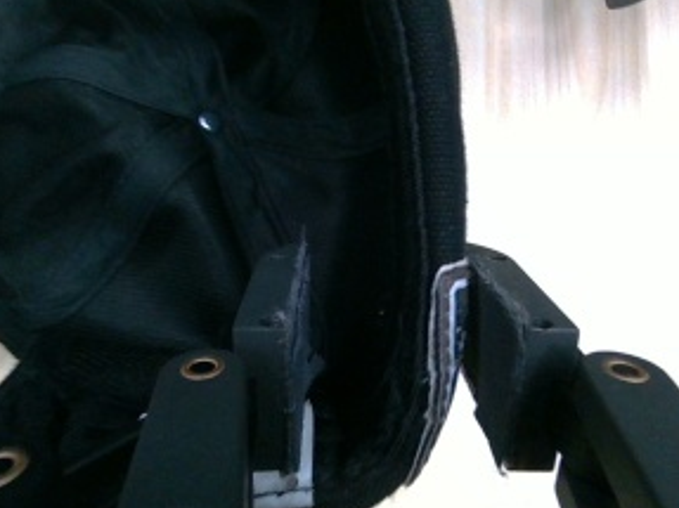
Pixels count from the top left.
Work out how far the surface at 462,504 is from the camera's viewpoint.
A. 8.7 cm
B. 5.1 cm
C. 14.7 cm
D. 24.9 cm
C. 14.7 cm
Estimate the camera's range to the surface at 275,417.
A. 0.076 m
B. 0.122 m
A. 0.076 m
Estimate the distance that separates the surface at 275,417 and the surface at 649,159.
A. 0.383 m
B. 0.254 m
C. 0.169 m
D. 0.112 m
C. 0.169 m
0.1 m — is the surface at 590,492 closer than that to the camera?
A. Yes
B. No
A. Yes
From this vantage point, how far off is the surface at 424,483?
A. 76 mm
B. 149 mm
B. 149 mm
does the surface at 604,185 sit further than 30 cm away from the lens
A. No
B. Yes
A. No
